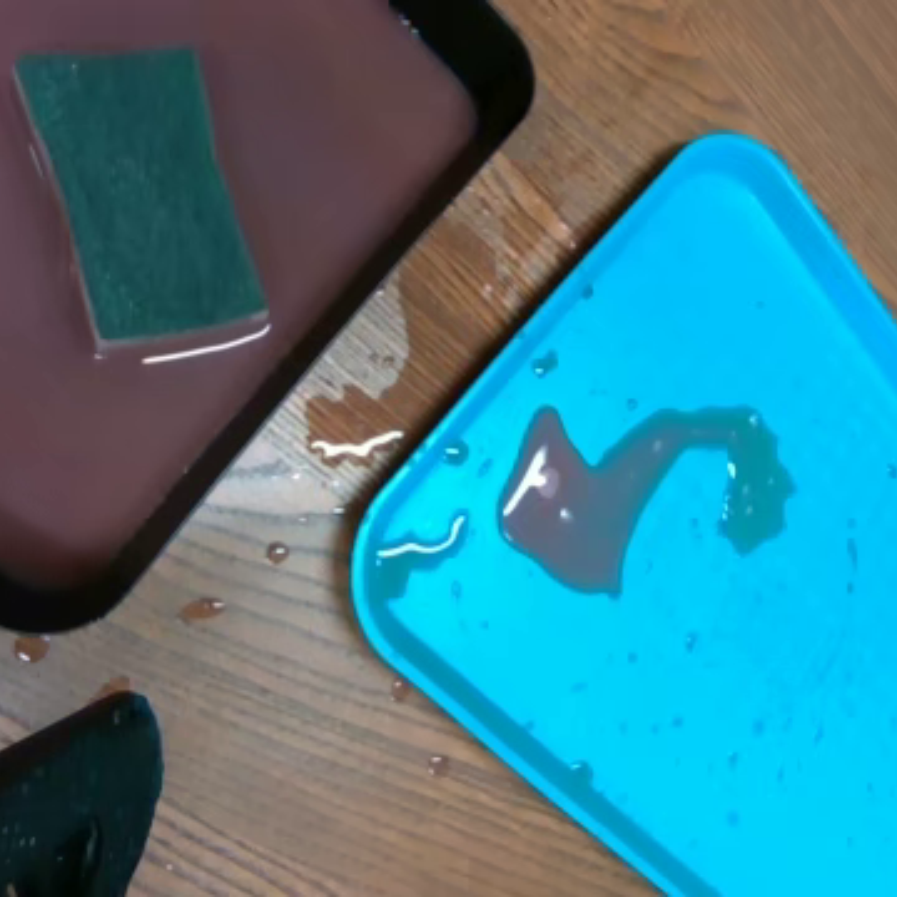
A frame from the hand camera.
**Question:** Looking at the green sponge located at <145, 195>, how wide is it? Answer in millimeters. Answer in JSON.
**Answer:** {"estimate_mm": 48}

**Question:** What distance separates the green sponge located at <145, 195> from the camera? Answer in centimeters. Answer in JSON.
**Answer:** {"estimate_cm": 25.7}

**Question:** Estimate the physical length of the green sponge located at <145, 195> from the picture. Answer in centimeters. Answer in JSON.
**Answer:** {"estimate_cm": 9.0}

